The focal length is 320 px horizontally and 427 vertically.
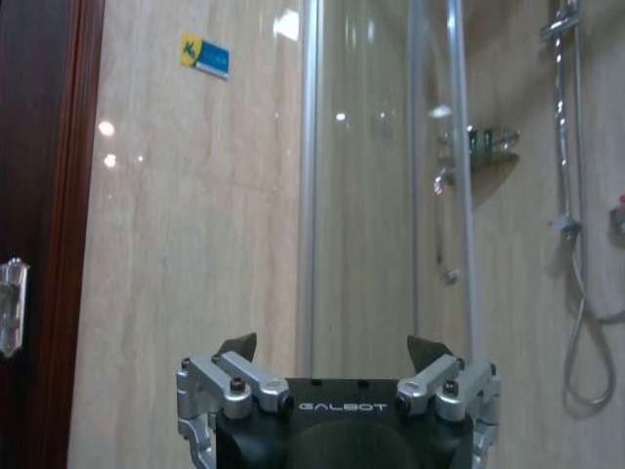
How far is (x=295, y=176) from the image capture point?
0.90m

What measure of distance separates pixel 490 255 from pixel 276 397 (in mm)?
1315

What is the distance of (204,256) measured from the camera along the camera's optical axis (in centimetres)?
75.7

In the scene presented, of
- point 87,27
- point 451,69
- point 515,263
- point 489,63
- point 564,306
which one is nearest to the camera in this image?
point 451,69

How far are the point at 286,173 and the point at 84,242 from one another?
0.48m

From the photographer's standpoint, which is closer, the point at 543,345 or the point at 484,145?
the point at 543,345

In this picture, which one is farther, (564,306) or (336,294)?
(564,306)

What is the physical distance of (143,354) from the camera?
2.221 ft

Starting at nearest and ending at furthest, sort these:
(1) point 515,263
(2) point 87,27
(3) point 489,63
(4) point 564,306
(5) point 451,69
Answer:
(5) point 451,69 < (2) point 87,27 < (4) point 564,306 < (1) point 515,263 < (3) point 489,63

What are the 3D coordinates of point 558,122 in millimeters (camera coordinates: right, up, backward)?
(830, 307, -1121)

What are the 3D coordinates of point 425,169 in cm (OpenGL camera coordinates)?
(19.7, 9.8, -60.0)

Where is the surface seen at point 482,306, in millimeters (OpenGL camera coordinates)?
(624, -192, -1231)

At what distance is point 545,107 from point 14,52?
1.54 m

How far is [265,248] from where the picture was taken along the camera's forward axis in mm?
838

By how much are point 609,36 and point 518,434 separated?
102.7cm

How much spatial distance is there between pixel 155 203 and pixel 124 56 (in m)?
0.25

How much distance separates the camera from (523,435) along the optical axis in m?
1.10

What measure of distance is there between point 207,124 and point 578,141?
3.878ft

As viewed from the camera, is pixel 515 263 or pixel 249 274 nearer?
pixel 249 274

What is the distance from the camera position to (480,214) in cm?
130.4

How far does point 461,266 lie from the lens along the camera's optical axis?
1.846 feet

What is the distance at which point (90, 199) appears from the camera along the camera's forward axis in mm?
648

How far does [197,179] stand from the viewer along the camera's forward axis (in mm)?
762
